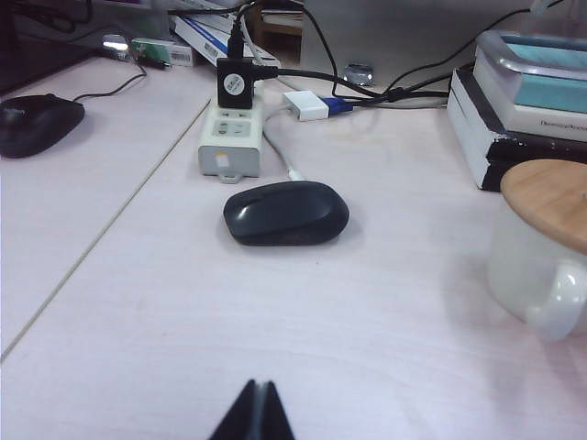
How wide is the black mouse located at (x=286, y=213), so I know how far to open the claw? Measure in cm. Answer in a sentence.

The black mouse located at (x=286, y=213) is approximately 5.0 centimeters in width.

Give the true size of the black mouse located at (x=286, y=213) along its longest axis. Measure in cm. Answer in a sentence.

Physically, the black mouse located at (x=286, y=213) is about 9.6 centimeters in length.

Measure the straight-line distance from the black mouse located at (x=286, y=213) to the power strip located at (x=229, y=150). Measure in cm. Answer in a sentence.

A string stretched from the black mouse located at (x=286, y=213) to the power strip located at (x=229, y=150) would measure 10.5 centimeters.

